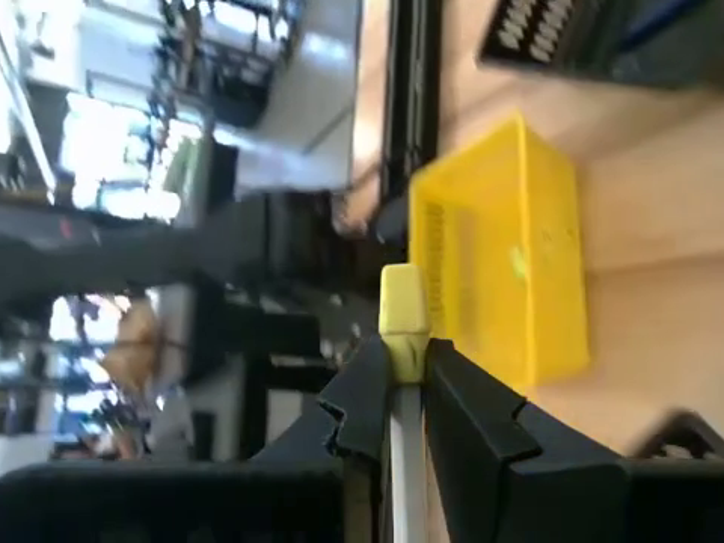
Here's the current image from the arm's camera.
1. What depth would a depth sensor at the camera report for pixel [260, 294]? Tell me briefly.
About 37.8 cm.
2. Distance to pixel [130, 374] exceeds distance to the pencil at [400, 335] by how much? Answer in a sentence.
I'd say 87.1 cm.
3. Who's closer to the camera, pixel [315, 136] or pixel [643, 329]? Answer in a sentence.
It's pixel [643, 329].
4. How far away from the viewer does pixel [500, 171] sit? Tell me briefly.
About 31.6 cm.
